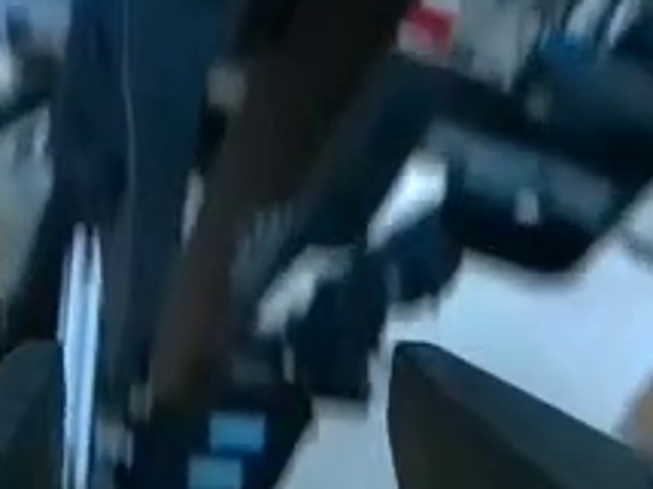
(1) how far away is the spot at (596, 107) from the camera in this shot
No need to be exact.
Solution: 23 cm.
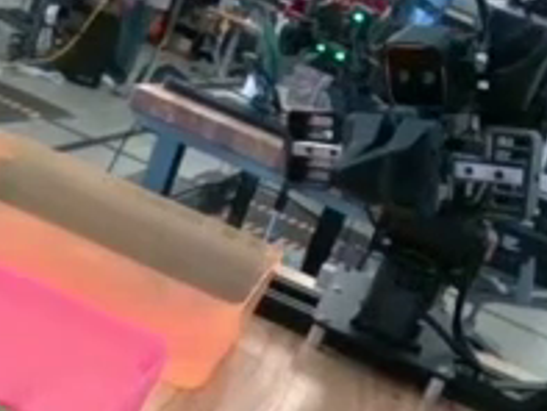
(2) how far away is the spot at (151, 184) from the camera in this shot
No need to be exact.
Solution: 197 cm.
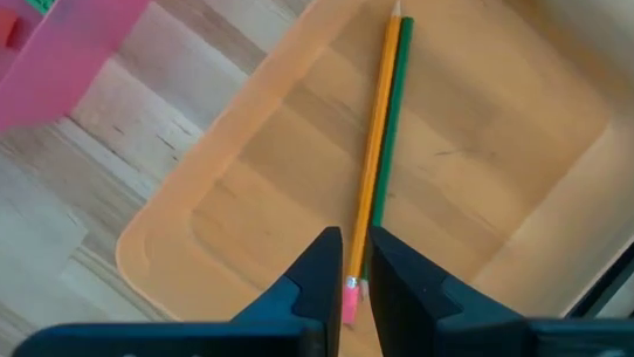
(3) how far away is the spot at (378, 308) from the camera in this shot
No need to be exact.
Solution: 9 cm.
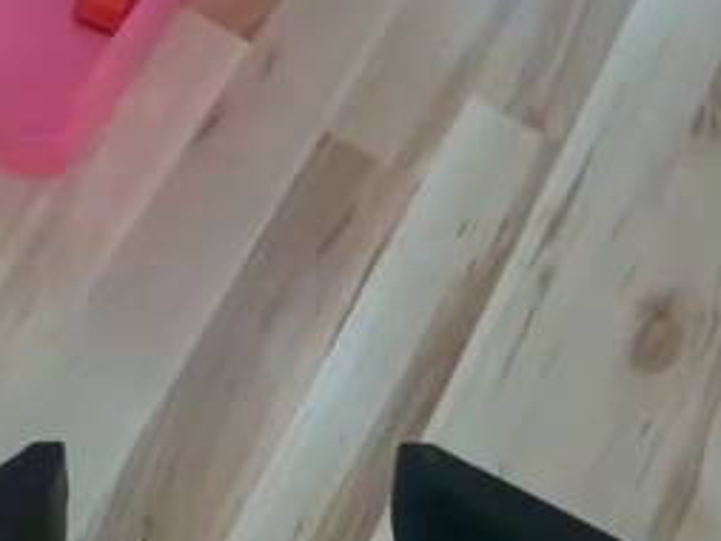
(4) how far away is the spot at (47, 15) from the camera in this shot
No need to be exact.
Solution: 36 cm.
